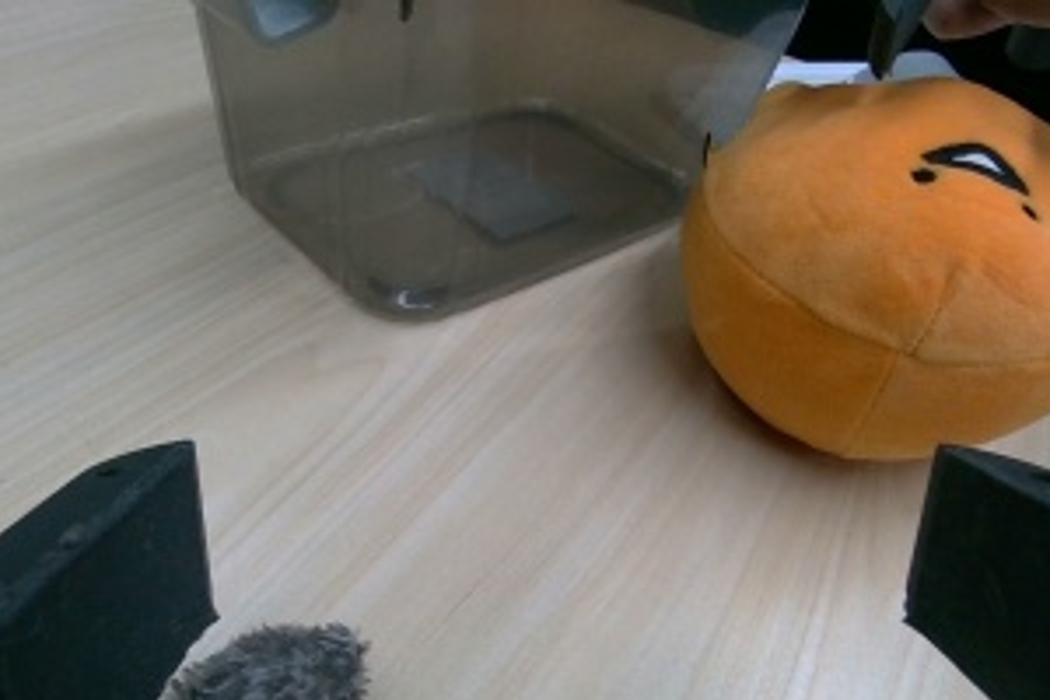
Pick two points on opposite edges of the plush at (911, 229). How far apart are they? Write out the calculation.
True size ≈ 10.6 cm
Edges: (911, 82), (911, 456)
Size in the image = 456 − 82 = 374 px
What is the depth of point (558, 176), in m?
0.262
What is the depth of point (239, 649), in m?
0.149
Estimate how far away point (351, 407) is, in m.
0.235
